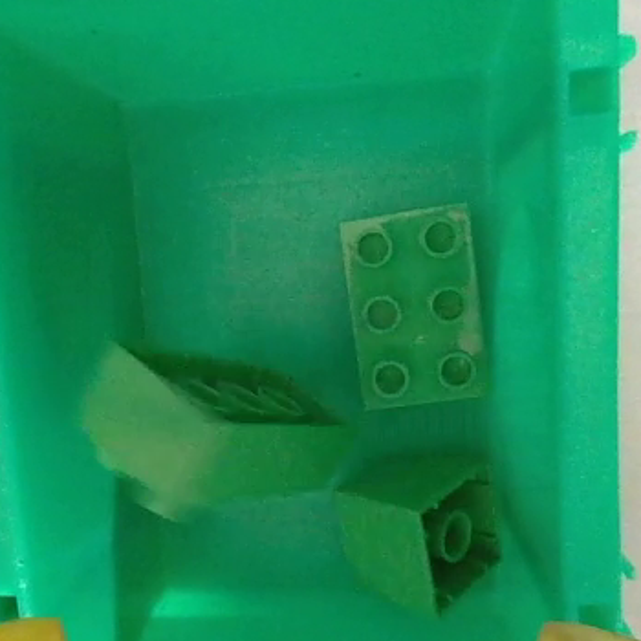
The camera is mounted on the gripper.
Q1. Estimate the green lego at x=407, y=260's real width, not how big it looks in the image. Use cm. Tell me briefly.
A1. To fit around the green lego at x=407, y=260, the fingers should spread 3.1 centimeters.

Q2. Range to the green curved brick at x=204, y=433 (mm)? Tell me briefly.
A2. Measured from the camera, the green curved brick at x=204, y=433 is 134 millimeters away.

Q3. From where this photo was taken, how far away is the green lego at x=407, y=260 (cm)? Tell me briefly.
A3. The z-distance from the camera to the green lego at x=407, y=260 is 17.6 centimeters.

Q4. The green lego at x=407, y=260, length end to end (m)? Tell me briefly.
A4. At full length, the green lego at x=407, y=260 measures close to 0.047 meters.

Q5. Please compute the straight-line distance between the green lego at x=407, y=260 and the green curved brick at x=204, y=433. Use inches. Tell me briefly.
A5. Straight-line distance, the green lego at x=407, y=260 to the green curved brick at x=204, y=433: 2.9 inches.

